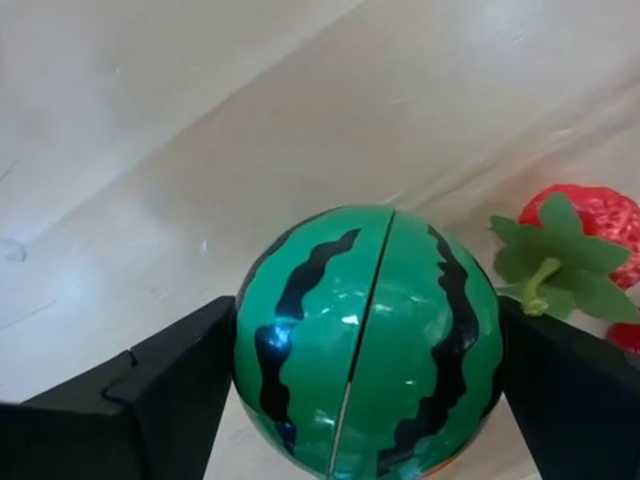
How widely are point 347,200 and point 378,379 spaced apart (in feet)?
0.182

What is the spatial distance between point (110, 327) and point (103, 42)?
0.268 feet

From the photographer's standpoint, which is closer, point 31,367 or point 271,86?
point 271,86

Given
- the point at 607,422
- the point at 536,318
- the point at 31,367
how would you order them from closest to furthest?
1. the point at 607,422
2. the point at 536,318
3. the point at 31,367

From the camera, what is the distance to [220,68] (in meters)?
0.105

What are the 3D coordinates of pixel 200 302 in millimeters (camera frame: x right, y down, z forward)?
(-36, 19, 132)

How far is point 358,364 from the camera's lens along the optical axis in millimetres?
77

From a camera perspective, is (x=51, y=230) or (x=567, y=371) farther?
(x=51, y=230)

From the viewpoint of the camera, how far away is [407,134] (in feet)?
0.367

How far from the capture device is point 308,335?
0.079 m

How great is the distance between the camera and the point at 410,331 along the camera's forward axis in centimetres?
7.7

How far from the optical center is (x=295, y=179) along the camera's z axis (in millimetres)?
117

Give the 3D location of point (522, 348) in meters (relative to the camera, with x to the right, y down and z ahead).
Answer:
(0.043, 0.023, 0.089)

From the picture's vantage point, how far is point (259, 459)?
16.1cm

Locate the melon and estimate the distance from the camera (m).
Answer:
[366, 340], 0.077 m

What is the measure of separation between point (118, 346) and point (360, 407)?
3.68 inches

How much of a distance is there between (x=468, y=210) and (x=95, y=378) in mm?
98

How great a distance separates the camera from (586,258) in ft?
0.304
